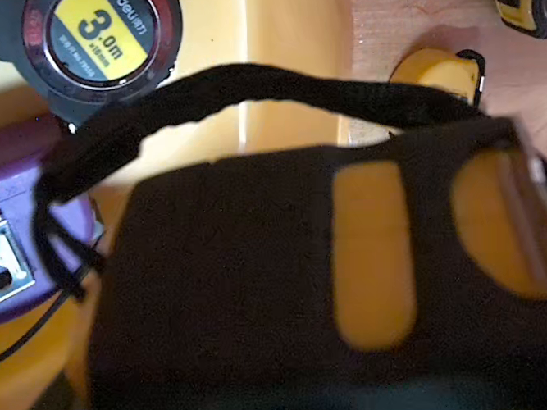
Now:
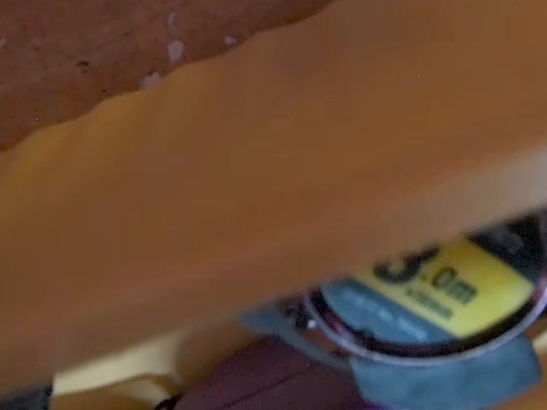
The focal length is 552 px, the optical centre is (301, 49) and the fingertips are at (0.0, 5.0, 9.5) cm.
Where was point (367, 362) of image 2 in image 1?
[62, 83]
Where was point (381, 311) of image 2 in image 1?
[76, 53]
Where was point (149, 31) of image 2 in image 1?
out of view
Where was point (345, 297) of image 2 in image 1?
[60, 39]
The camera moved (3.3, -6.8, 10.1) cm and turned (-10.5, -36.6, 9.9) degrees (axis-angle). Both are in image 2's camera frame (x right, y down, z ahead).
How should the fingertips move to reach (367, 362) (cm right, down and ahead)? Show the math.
Same point in image 1: (62, 83)
Lens distortion: small
Corrected for the turn = (62, 83) rotated by (10.5, 36.6, -9.9) degrees = (429, -13)
Shift in y = -13 - 362 = -375 px
Pixels from centre = -13 - 49 = -62 px
Depth = (focal length * move down - pixels from centre * move ahead) / shift = (552 * (-6.8) - (-62) * 10.1) / (-375) = (-3753.6 - (-626.2)) / (-375) = -3127.4 / (-375) = 8.3 cm
Right of the camera ~ 1.0 cm
Down from the camera ~ 4.4 cm
From the fingertips = (right, down, depth) - fingertips = (1.0, 4.4, 8.3) - (0.0, 5.0, 9.5) = (1.0, -0.6, -1.2) cm
Would the fingertips close on that exact spot? maybe
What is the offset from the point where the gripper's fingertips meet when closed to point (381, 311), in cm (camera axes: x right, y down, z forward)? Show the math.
Same point in image 1: (76, 53)
Lens distortion: small
Corrected for the turn = (76, 53) rotated by (10.5, 36.6, -9.9) degrees = (437, -43)
Shift in y = -43 - 311 = -354 px
Pixels from centre = -43 - 49 = -92 px
Depth = (focal length * move down - pixels from centre * move ahead) / shift = (552 * (-6.8) - (-92) * 10.1) / (-354) = (-3753.6 - (-929.2)) / (-354) = -2824.4 / (-354) = 8.0 cm
Right of the camera ~ 1.2 cm
Down from the camera ~ 3.5 cm
From the fingertips = (right, down, depth) - fingertips = (1.2, 3.5, 8.0) - (0.0, 5.0, 9.5) = (1.2, -1.5, -1.5) cm
Would the fingertips close on that exact spot? no
